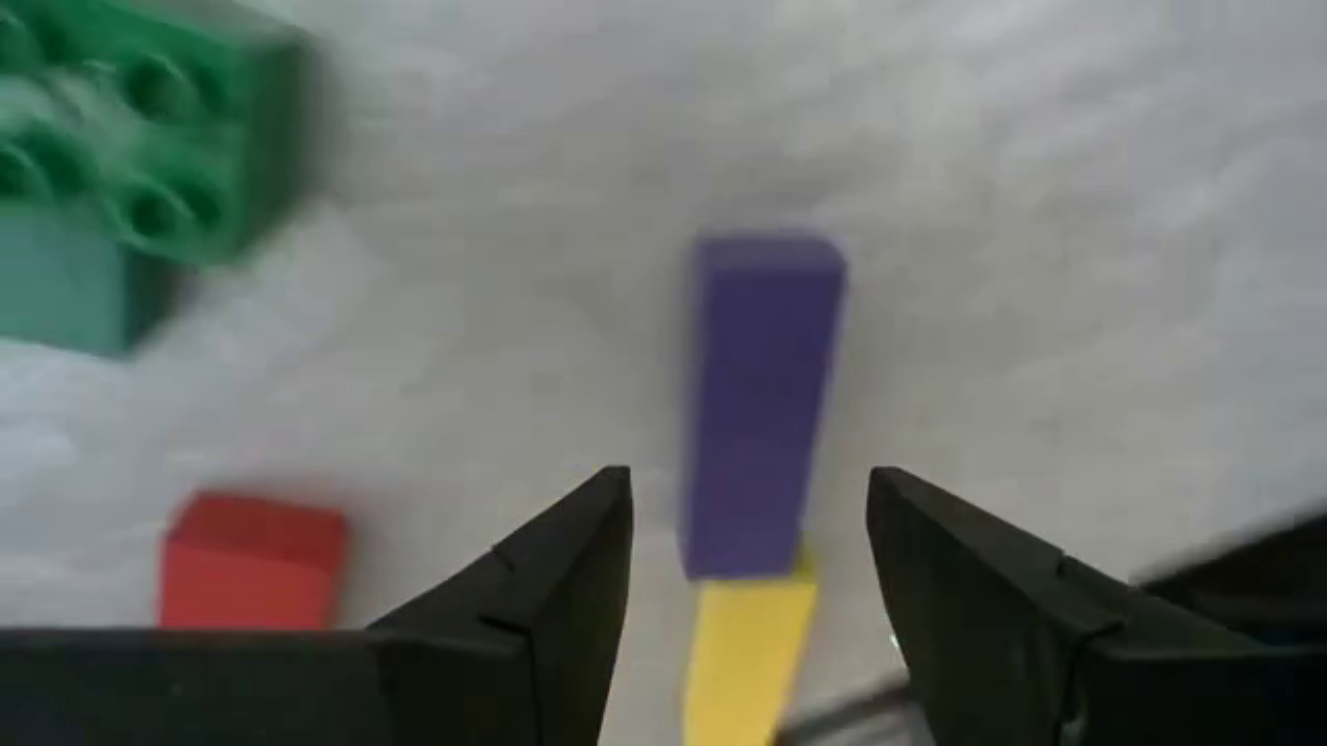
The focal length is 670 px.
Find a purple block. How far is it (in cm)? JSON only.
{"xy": [768, 276], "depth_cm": 11.4}
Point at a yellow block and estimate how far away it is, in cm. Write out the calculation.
Pixel: (753, 620)
Edge pixels: (693, 640), (802, 657)
Size in the image = √((802 − 693)² + (657 − 640)²) = 110 px
True size ≈ 3.0 cm
Depth = focal length × true size / size in the image = 670 × 3.0 / 110 = 18.3 cm
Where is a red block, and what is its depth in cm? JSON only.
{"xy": [256, 550], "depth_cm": 13.9}
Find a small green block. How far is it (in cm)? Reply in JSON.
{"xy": [86, 289], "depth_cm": 10.0}
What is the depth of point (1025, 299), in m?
0.145
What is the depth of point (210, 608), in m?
0.141
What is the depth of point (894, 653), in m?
0.214
